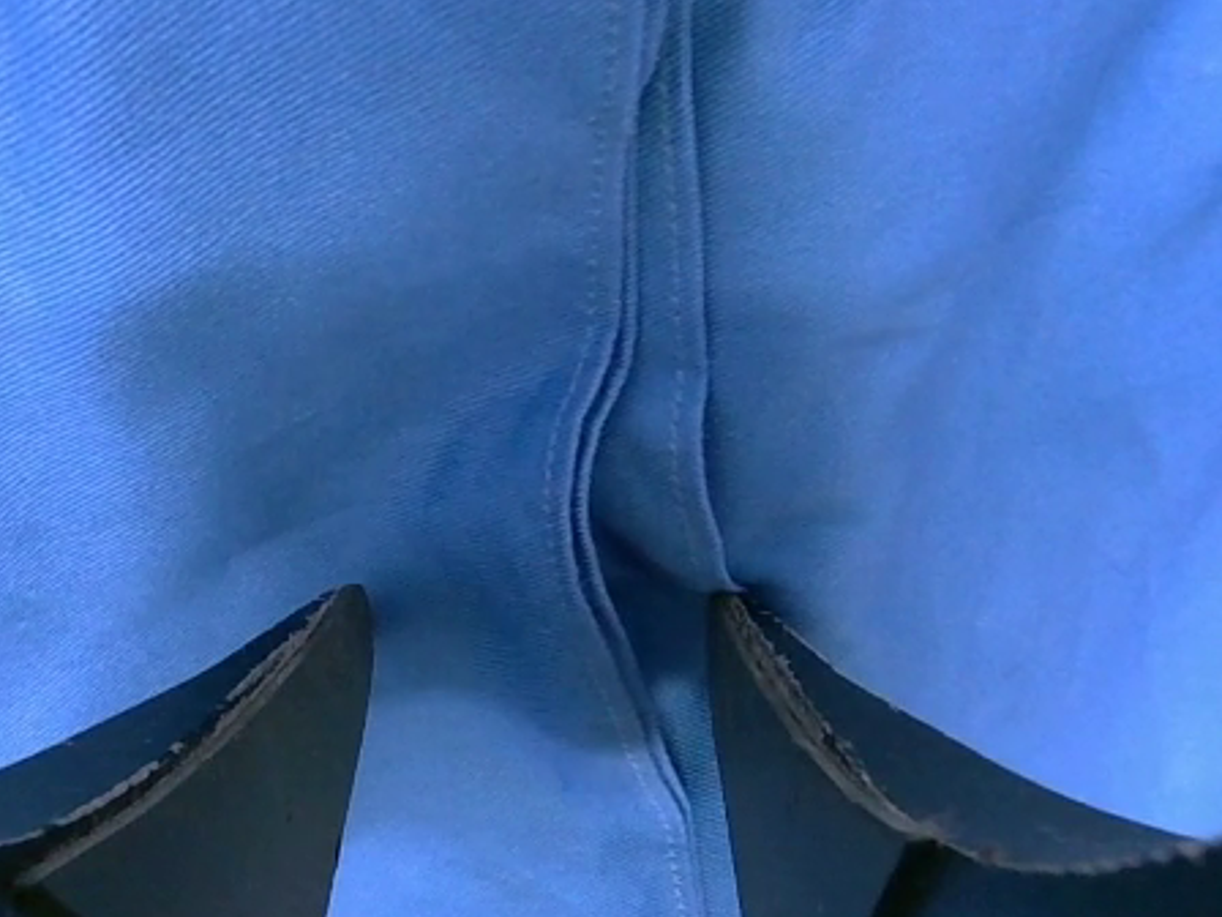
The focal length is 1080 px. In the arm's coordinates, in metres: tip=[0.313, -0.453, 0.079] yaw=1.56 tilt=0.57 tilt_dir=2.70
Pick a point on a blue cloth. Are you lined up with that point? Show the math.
Blue cloth: at (557, 230)
Spot straight below the gripper: (542, 610)
Gap right in the picture: about 0.000 m
Gap up in the picture: about 0.053 m
Picture right, in the arm's axes = (cos(yaw), sin(yaw)) = (cos(1.56), sin(1.56)) = (0.011, 1.000)
Picture up, in the arm's axes = (-sin(yaw), cos(yaw)) = (-1.000, 0.011)
Move = gap right * picture right + gap up * picture up = 0.000 * (0.011, 1.000) + 0.053 * (-1.000, 0.011) = (-0.053, 0.001) m
Goal = tip + move = (0.313, -0.453) + (-0.053, 0.001) = (0.260, -0.452) m
Length of the move = sqrt((-0.053)^2 + 0.001^2) = 0.053 m
Lined up (within 0.02 m)? 0.053 >= 0.02, so no
